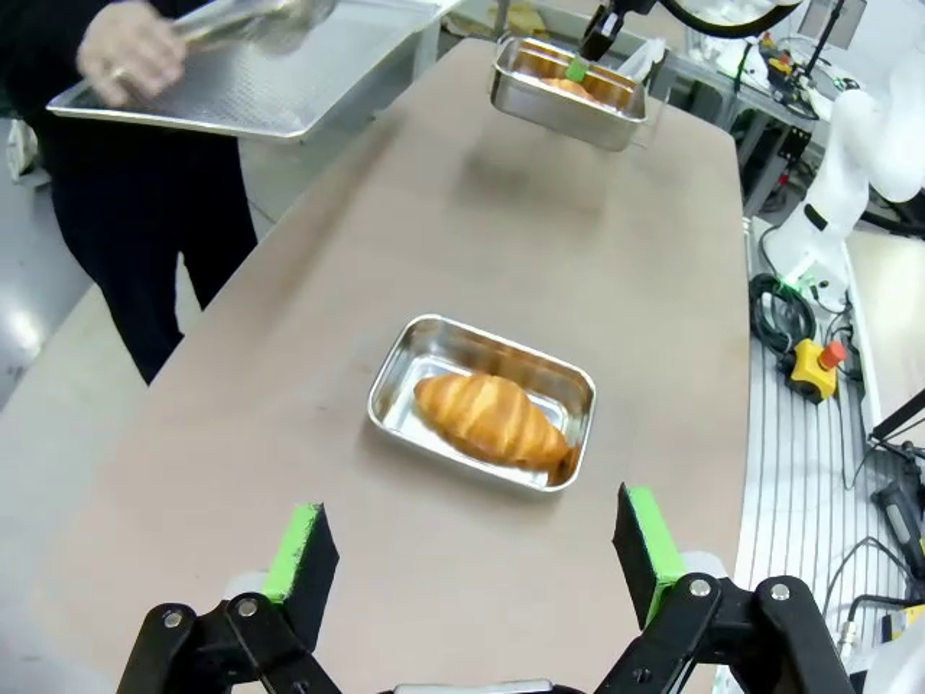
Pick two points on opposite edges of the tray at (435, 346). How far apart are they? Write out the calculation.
True span ≈ 19.2 cm
Opposite edges: (382, 366), (586, 440)
Apparent span = sqrt((586 - 382)^2 + (440 - 366)^2) = 217 px
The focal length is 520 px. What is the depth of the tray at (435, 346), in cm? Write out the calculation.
Depth = focal length * true span / apparent span = 520 * 19.2 / 217 = 46.0 cm
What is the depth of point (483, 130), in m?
0.764
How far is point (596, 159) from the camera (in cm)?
76.8
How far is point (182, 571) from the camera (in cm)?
36.8
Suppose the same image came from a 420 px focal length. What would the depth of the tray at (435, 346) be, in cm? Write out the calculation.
Depth = focal length * true span / apparent span = 420 * 19.2 / 217 = 37.2 cm
